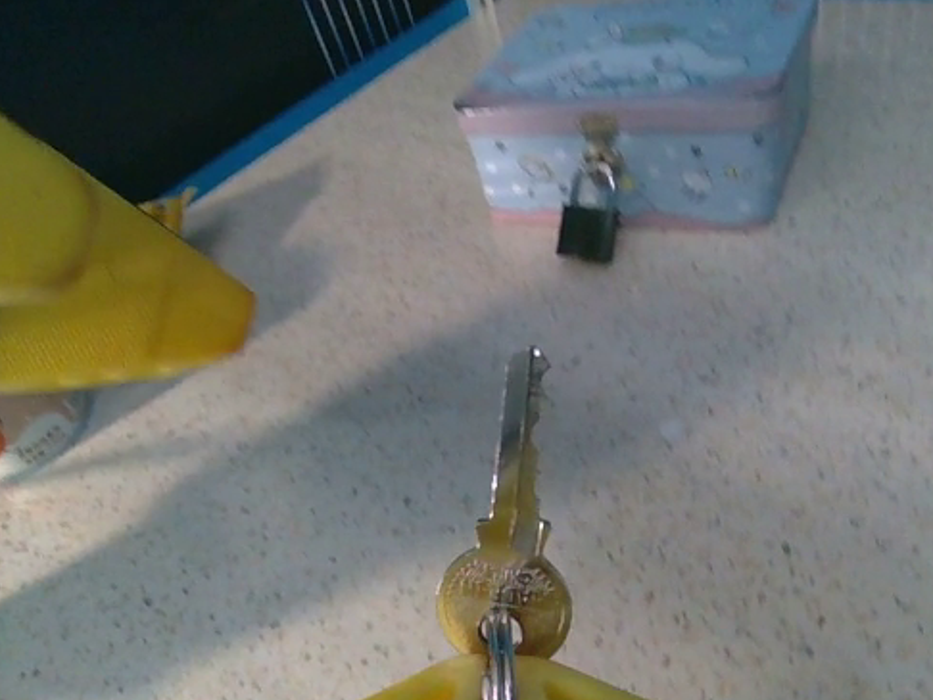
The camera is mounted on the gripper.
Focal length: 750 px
1. Across, is the padlock located at (590, 223) bigger than 1 cm?
yes
2. Please, the length of the padlock located at (590, 223)? (Unit: cm)
approximately 5 cm
3. From the padlock located at (590, 223), how far is the key located at (509, 572)? (Unit: cm)
approximately 33 cm
